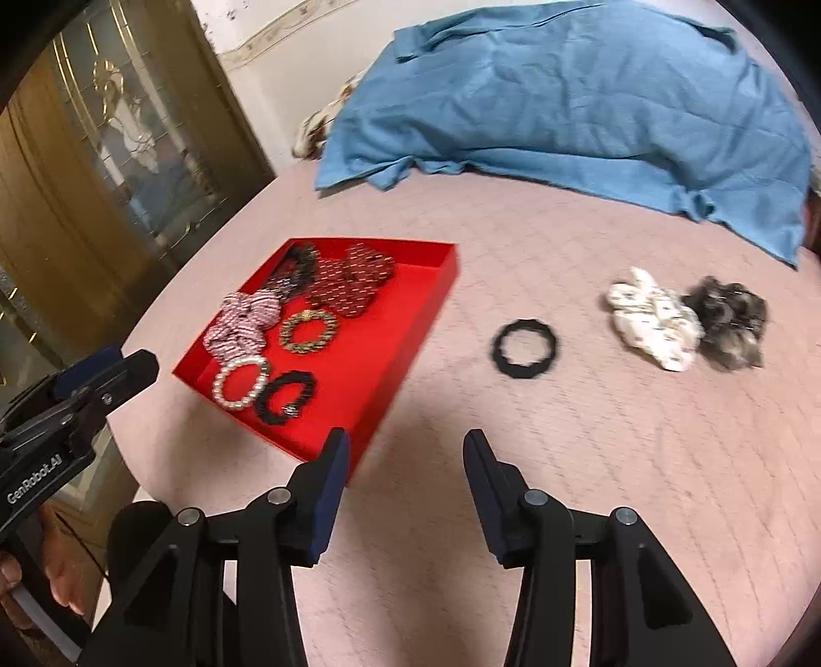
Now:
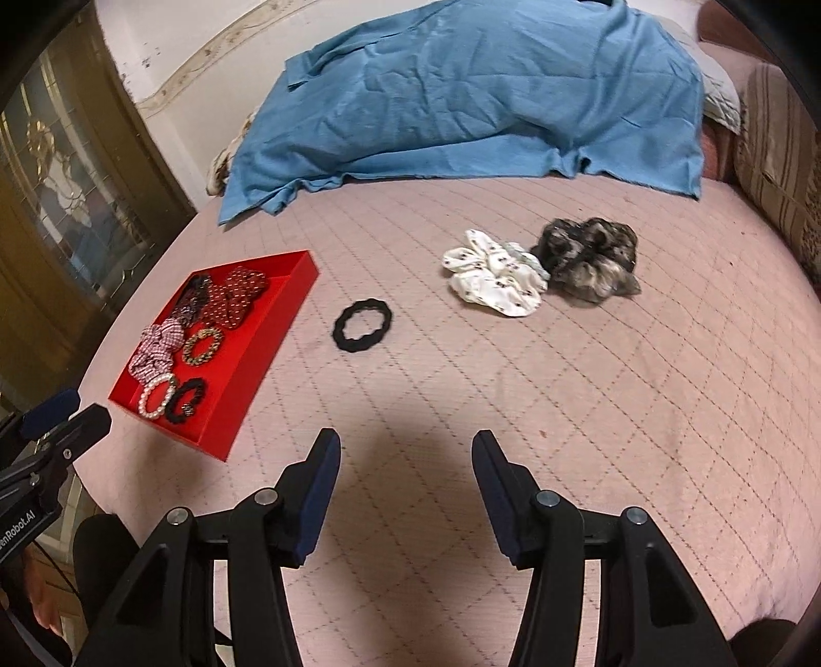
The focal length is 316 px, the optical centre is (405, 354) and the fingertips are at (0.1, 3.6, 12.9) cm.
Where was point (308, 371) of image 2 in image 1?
[462, 392]
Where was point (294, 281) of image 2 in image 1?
[444, 278]
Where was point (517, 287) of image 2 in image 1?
[680, 343]
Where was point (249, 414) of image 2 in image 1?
[382, 432]
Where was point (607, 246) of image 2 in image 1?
[746, 317]
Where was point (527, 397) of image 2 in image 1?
[679, 457]
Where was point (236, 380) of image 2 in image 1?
[366, 387]
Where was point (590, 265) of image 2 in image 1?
[735, 333]
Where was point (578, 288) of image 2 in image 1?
[723, 353]
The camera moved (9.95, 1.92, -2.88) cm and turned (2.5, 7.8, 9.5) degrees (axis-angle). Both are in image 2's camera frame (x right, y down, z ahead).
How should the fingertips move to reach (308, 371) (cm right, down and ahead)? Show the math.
Same point in image 1: (462, 392)
Lens distortion: small
With the camera's turn undone = (462, 392) rotated by (-2.5, -7.8, -9.5) degrees = (425, 399)
Disparity in x = 425 − 308 = 117 px
Pixels from centre = 425 − 405 = 20 px
Depth = (focal length × move right − pixels from centre × move ahead) / disparity = (316 × 9.95 − 20 × (-2.88)) / 117 = (3144.2 − (-57.6)) / 117 = 3201.8 / 117 = 27.4 cm
Right of the camera ≈ -8.7 cm
Down from the camera ≈ 1.5 cm
Offset = (right, down, depth) − fingertips = (-8.7, 1.5, 27.4) − (0.1, 3.6, 12.9) = (-8.8, -2.1, 14.5) cm
Would the fingertips close on that exact spot? no
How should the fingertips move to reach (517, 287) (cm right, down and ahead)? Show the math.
Same point in image 1: (680, 343)
Lens distortion: too large to triangulate
Depth ≈ 23.7 cm
Right of the camera ≈ 8.9 cm
Down from the camera ≈ -5.3 cm
Offset = (right, down, depth) − fingertips = (8.9, -5.3, 23.7) − (0.1, 3.6, 12.9) = (8.8, -8.9, 10.8) cm
Would the fingertips close on that exact spot? no
